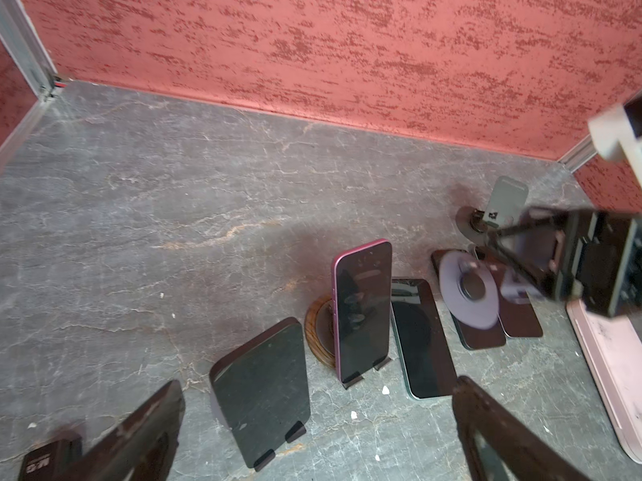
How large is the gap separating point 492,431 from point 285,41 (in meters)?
0.557

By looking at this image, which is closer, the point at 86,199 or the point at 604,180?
the point at 86,199

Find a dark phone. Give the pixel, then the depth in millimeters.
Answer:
[421, 337], 366 millimeters

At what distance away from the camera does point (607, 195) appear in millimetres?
669

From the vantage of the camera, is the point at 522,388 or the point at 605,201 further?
the point at 605,201

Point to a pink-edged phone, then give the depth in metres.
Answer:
(363, 308), 0.278 metres

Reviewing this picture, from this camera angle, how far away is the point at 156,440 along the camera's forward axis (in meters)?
0.080

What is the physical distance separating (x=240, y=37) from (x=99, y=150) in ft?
0.937

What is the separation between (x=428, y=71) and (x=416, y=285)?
0.395 meters

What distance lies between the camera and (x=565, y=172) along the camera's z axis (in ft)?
2.263

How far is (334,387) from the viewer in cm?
31.8

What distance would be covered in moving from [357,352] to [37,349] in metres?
0.327

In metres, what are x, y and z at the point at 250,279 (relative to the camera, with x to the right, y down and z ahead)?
(-0.093, 0.049, 0.361)

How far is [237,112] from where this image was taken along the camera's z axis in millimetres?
527

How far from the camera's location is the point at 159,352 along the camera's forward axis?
296mm

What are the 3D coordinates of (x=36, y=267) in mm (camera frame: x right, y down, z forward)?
(-329, 29, 309)

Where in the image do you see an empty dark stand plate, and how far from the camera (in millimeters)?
(265, 387), 213 millimeters

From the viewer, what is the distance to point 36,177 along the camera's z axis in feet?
1.196

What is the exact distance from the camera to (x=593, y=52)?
52.0cm
